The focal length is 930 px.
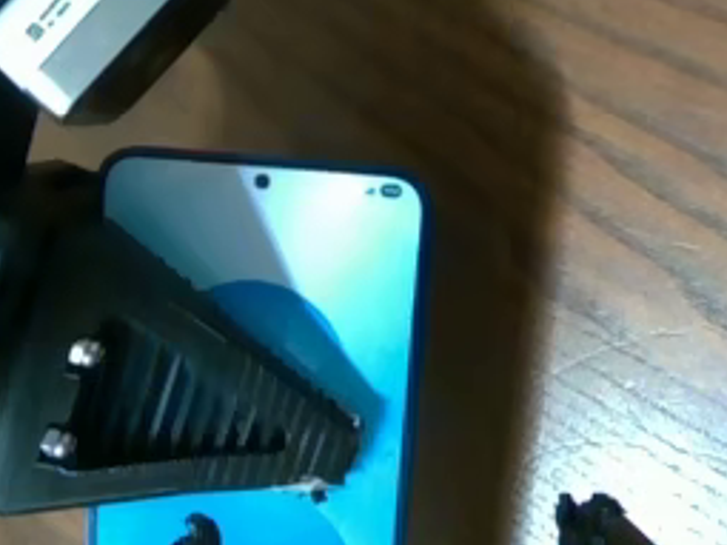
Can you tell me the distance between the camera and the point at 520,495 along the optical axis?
24.0 centimetres

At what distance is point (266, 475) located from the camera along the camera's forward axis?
20.3cm

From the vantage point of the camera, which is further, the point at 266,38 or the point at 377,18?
the point at 266,38

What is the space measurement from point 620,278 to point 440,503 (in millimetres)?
83

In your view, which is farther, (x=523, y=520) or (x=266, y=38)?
(x=266, y=38)

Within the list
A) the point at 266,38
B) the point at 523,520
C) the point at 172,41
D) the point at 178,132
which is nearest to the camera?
the point at 172,41

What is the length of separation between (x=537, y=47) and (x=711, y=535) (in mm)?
121

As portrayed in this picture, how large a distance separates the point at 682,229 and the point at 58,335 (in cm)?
13.6

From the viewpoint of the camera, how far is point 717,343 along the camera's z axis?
204mm

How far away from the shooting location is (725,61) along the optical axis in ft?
0.65

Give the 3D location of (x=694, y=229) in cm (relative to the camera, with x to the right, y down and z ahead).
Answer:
(7.3, -1.0, 20.5)

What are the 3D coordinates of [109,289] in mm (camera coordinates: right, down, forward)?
(-52, 3, 189)

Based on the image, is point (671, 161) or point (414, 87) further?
point (414, 87)

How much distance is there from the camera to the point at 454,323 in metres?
0.25

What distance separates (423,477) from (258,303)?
0.08 m

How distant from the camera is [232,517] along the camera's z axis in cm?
21.5

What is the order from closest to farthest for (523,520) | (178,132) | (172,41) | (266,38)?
(172,41), (523,520), (266,38), (178,132)

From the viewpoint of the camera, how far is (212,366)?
198 mm

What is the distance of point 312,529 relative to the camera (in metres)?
0.21

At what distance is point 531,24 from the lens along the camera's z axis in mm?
224

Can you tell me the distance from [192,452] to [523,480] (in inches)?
3.44

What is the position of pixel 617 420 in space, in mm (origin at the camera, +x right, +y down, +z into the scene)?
(60, 35, 220)

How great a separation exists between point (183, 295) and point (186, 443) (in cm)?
3.3
